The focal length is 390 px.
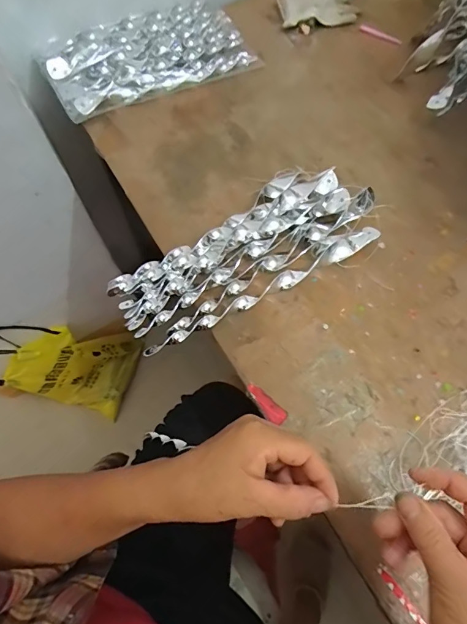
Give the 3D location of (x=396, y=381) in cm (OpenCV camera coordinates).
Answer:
(16.6, 7.1, 40.2)

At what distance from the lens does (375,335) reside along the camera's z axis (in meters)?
0.423

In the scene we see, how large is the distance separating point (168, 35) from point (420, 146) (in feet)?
1.372

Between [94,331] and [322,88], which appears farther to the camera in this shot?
[94,331]

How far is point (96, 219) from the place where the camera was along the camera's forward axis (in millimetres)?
917

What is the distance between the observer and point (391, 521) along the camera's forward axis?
0.875 feet

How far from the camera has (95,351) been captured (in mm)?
1033

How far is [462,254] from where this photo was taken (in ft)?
1.544

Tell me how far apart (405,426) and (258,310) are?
0.186 m

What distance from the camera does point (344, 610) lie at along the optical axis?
2.771 ft

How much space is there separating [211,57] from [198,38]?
1.53 inches

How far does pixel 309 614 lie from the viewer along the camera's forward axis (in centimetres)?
85.3

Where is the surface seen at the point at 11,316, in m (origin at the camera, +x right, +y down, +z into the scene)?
(-0.497, 0.011, 0.867)

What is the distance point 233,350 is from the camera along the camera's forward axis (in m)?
0.418

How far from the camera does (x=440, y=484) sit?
26.7cm

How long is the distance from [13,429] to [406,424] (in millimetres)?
1199

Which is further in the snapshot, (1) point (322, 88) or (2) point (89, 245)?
(2) point (89, 245)

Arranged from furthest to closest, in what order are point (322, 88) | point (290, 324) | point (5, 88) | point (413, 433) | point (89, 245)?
point (89, 245) > point (322, 88) > point (5, 88) > point (290, 324) > point (413, 433)

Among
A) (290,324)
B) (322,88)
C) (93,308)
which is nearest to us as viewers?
(290,324)

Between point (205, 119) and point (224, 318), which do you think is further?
point (205, 119)

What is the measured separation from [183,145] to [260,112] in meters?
0.124

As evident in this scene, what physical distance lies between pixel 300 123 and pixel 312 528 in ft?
2.890

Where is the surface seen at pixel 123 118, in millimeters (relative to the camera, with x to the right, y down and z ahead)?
(-161, -282, 577)
